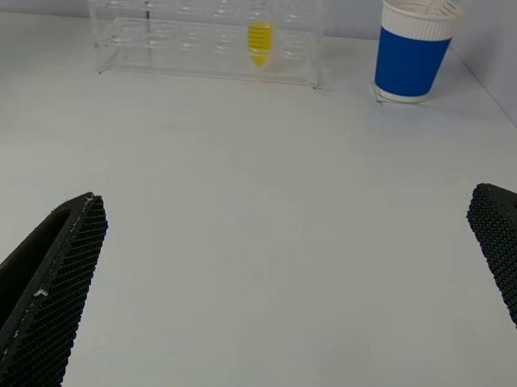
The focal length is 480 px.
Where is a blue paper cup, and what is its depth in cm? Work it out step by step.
Pixel: (415, 37)
Endpoints: (379, 44), (444, 52)
Size in pixels = sqrt((444 - 379)^2 + (52 - 44)^2) = 65 px
True size ≈ 6.2 cm
Depth = focal length * true size / size in pixels = 480 * 6.2 / 65 = 45.8 cm
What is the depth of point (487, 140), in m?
0.451
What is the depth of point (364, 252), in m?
0.316
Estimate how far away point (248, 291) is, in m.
0.283
